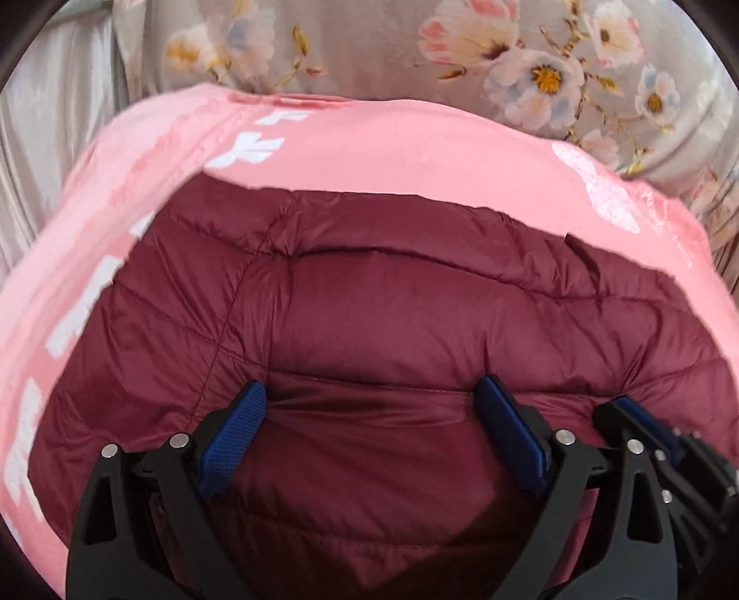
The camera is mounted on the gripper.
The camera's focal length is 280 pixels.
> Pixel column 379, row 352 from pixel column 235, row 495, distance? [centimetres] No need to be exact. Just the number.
8
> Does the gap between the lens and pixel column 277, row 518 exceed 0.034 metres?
Yes
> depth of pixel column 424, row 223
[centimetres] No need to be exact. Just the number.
15
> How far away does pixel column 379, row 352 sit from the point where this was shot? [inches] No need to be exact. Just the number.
4
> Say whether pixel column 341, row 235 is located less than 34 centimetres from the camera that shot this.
Yes
